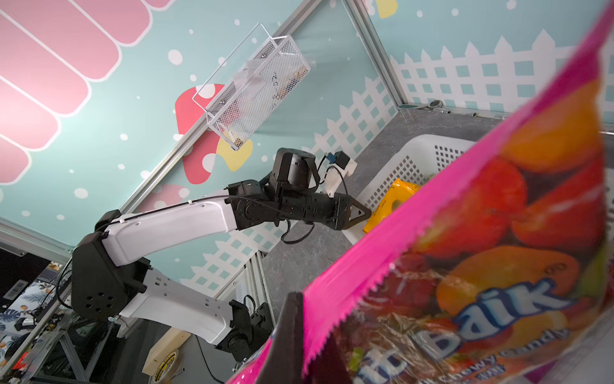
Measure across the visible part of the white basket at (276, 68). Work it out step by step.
Actual span ~ 24.3 cm
Edges: (215, 131), (298, 48)
Apparent span = sqrt((298 - 215)**2 + (131 - 48)**2) = 117 px
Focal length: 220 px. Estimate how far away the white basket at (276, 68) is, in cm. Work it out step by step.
Depth = focal length * actual span / apparent span = 220 * 24.3 / 117 = 45.7 cm
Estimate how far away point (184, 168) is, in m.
0.619
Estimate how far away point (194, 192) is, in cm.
65.3
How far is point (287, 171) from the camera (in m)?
0.383
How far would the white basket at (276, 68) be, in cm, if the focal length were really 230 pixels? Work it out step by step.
Depth = focal length * actual span / apparent span = 230 * 24.3 / 117 = 47.8 cm
